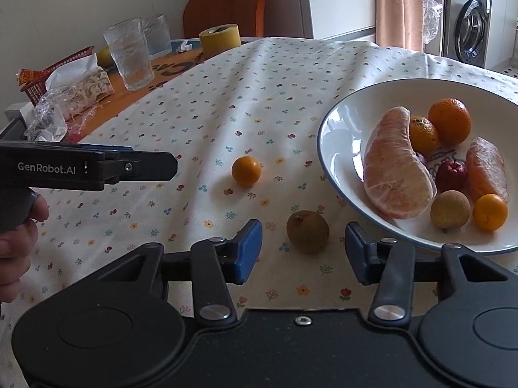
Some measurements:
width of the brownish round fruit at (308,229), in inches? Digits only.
1.0

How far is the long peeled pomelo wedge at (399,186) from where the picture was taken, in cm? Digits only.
18.2

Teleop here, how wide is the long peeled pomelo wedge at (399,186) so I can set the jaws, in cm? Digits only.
3.9

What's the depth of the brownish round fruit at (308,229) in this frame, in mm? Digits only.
179

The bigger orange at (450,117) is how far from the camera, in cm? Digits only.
22.6

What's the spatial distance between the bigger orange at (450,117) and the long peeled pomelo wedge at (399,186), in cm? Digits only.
9.1

